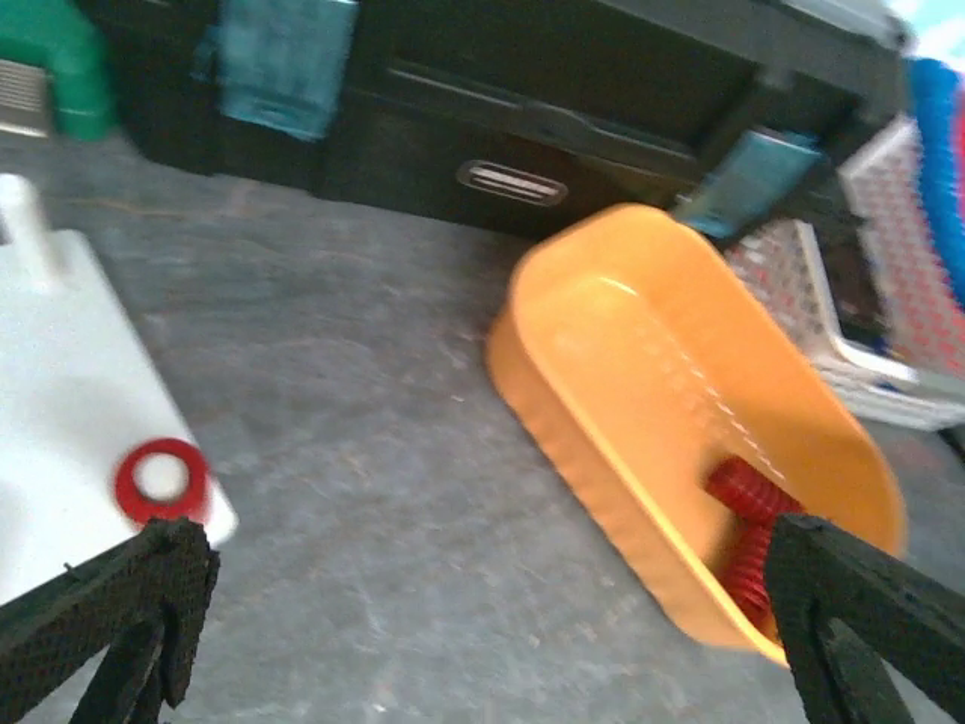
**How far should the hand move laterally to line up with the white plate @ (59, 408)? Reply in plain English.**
Lining my fingers up with the white plate @ (59, 408) takes a sideways move of 18.4 centimetres to the left.

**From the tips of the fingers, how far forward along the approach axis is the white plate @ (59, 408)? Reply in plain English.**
Looking down the gripper's axis, the fingertips are behind the white plate @ (59, 408) by 14.0 centimetres.

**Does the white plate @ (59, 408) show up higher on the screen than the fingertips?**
Yes.

